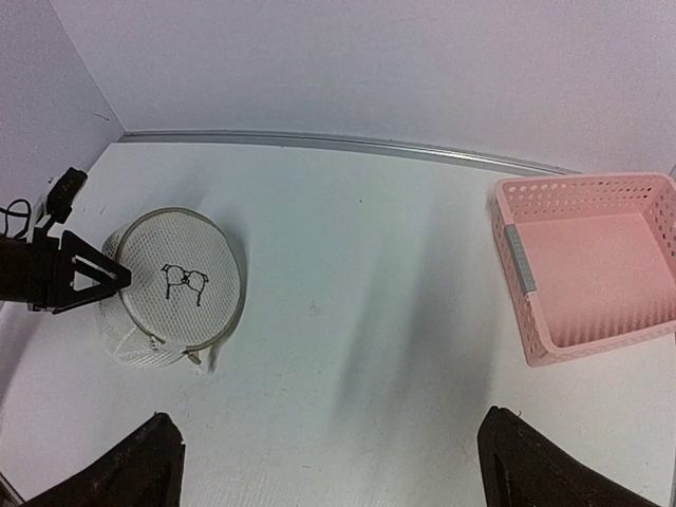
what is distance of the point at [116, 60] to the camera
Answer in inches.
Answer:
23.3
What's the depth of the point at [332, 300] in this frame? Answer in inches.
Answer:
16.8
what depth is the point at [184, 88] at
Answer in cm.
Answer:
61.6
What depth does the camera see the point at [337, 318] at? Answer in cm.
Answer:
41.2
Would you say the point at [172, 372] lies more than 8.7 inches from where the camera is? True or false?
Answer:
true
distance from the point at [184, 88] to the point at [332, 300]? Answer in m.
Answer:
0.510
